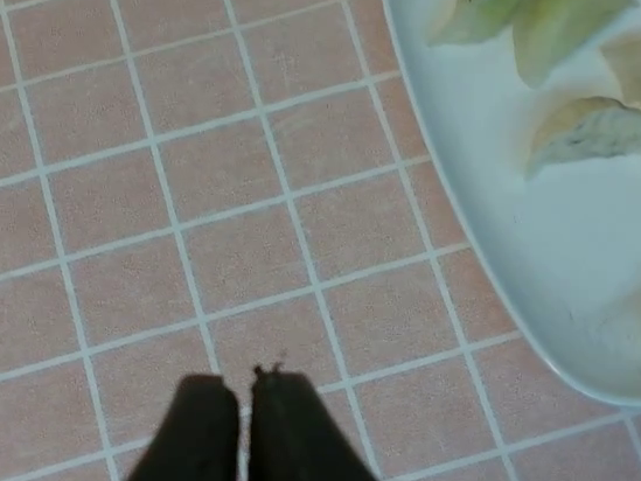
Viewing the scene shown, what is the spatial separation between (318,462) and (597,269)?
0.339m

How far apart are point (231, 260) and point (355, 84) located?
91 millimetres

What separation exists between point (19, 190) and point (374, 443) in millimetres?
172

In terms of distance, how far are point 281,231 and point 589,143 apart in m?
0.125

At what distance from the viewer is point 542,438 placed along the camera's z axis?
40.4 cm

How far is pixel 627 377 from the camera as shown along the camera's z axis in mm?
400

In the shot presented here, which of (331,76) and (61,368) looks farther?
(331,76)

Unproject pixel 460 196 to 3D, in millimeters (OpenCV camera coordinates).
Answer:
(53, -17, 411)

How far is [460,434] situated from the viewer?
1.322 ft

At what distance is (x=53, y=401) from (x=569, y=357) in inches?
7.59

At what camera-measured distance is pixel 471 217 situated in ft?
1.341

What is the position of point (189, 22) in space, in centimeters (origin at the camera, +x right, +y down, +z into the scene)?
(-5.6, -9.3, 44.4)

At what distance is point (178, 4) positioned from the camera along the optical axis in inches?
17.57

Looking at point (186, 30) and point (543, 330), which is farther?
point (186, 30)

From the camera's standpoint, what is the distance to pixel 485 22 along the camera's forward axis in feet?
1.414

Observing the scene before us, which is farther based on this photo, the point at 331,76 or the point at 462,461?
the point at 331,76

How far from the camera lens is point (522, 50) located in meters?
0.434

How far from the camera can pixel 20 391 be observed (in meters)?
0.399

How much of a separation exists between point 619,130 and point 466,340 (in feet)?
0.333

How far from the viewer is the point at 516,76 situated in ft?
1.433

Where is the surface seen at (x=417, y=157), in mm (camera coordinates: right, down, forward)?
(39, -34, 433)
